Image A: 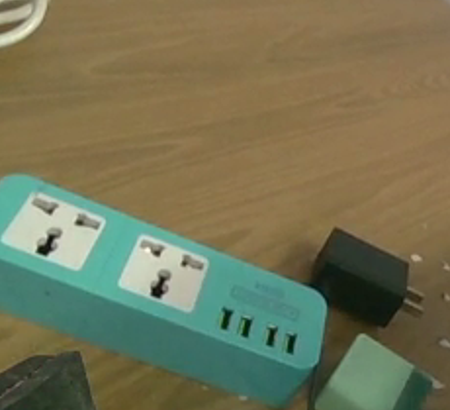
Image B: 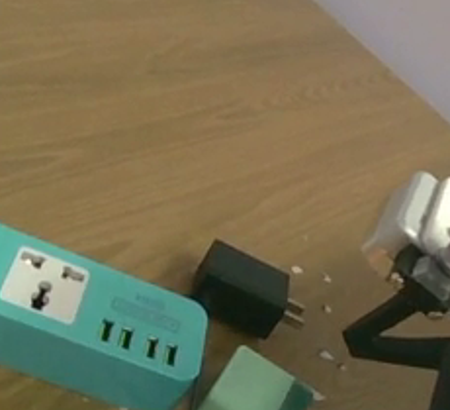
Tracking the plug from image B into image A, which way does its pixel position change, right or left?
right
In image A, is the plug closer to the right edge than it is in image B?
yes
